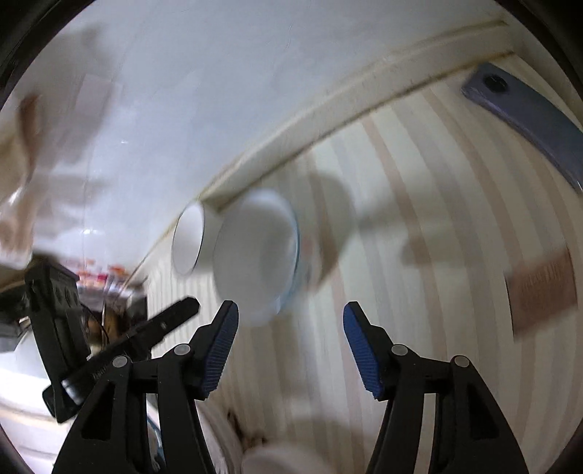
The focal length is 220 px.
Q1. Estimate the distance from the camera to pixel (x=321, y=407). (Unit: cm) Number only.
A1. 18.4

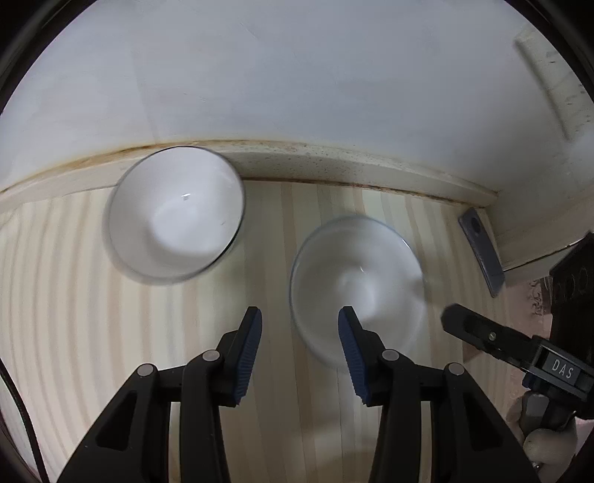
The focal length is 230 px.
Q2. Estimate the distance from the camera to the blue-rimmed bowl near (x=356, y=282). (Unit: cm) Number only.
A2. 21.2

